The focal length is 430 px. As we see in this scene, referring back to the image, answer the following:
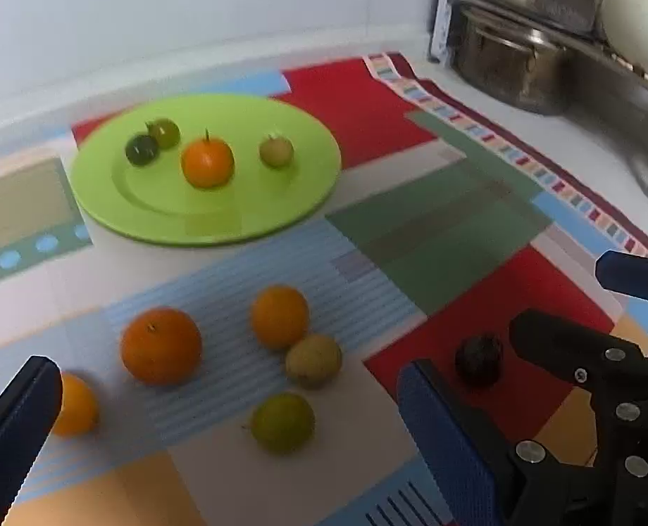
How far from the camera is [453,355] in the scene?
9.55 inches

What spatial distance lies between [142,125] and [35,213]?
0.429ft

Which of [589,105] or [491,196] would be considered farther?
[589,105]

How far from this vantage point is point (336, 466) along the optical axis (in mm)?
189

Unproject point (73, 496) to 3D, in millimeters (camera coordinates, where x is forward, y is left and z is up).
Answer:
(153, 108, -111)

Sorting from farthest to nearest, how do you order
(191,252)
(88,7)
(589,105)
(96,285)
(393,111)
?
(589,105) → (393,111) → (88,7) → (191,252) → (96,285)

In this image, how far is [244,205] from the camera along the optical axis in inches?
12.00

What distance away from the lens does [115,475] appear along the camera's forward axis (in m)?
0.17

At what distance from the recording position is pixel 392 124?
0.43 m

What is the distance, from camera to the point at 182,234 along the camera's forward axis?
0.26 meters

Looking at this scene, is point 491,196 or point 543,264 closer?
point 543,264

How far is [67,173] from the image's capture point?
1.029 ft

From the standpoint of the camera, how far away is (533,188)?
1.254 feet

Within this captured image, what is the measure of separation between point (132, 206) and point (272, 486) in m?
0.21

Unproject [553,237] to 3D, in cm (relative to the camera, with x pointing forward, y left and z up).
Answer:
(33.4, -19.9, 1.9)

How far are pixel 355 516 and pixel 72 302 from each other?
20.0 centimetres

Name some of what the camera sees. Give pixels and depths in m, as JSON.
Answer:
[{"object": "yellowish fruit", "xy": [312, 361], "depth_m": 0.205}, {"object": "small orange", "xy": [74, 404], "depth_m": 0.164}, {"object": "yellow-green citrus", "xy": [282, 421], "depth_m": 0.181}]

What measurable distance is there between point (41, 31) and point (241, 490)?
0.39 m
